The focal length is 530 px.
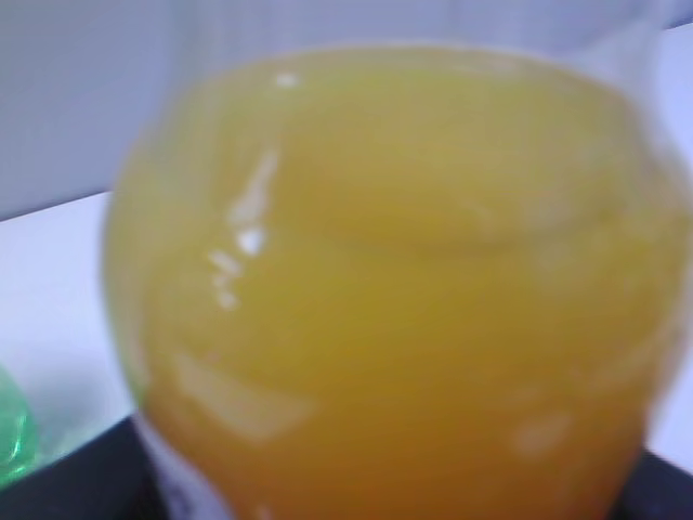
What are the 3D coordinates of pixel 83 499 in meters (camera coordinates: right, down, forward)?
(-0.032, 0.030, 0.064)

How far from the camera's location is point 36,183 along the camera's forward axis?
0.911 feet

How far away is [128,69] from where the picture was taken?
0.263 m

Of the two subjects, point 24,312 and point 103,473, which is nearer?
point 103,473

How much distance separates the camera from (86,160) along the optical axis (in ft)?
0.934

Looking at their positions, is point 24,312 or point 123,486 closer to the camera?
point 123,486

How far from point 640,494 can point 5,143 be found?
0.940ft

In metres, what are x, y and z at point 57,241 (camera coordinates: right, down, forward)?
(-0.151, -0.002, 0.277)

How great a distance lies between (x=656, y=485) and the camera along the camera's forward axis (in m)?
0.068

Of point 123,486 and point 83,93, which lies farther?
point 83,93

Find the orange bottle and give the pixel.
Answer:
(402, 282)

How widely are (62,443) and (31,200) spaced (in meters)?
0.154

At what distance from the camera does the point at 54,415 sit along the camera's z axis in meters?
0.188

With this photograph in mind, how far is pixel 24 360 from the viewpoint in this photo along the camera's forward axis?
21.0cm

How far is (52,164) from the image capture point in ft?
0.905

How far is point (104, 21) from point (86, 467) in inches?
8.99

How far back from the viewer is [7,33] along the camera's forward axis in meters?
0.227

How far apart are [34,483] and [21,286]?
212mm
